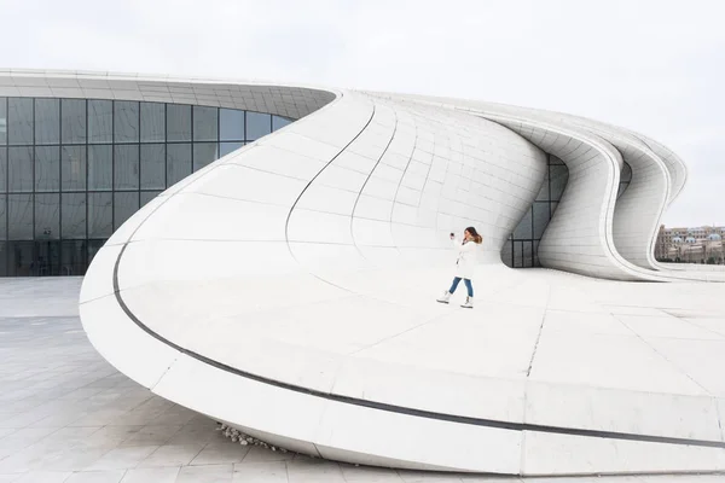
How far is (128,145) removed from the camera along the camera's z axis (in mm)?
25766

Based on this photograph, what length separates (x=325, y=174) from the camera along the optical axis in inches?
420

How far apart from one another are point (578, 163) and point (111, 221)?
23839mm

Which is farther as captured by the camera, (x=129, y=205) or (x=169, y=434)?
(x=129, y=205)

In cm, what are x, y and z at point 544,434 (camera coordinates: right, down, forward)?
(155, 165, 398)

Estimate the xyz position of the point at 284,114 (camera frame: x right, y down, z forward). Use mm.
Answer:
(-4216, -6896, 25219)

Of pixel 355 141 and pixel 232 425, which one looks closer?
pixel 232 425

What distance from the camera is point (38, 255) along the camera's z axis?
2552cm

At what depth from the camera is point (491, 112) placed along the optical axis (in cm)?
2048

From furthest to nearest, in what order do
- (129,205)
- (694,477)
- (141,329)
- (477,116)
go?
(129,205), (477,116), (141,329), (694,477)

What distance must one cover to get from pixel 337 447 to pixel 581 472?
2040 millimetres

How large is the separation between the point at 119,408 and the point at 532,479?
5.15 meters

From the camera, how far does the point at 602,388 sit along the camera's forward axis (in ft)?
13.4

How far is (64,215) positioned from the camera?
25.4 meters

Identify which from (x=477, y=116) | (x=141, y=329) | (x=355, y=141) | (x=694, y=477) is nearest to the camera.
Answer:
(x=694, y=477)

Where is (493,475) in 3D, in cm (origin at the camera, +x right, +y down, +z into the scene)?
(110, 197, 392)

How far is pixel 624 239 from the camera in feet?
70.5

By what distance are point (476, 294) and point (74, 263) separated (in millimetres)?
24485

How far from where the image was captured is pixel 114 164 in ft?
84.5

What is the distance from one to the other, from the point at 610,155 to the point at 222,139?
19118mm

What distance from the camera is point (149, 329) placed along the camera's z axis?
199 inches

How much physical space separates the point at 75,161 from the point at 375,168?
2101cm

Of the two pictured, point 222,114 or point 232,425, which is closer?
point 232,425
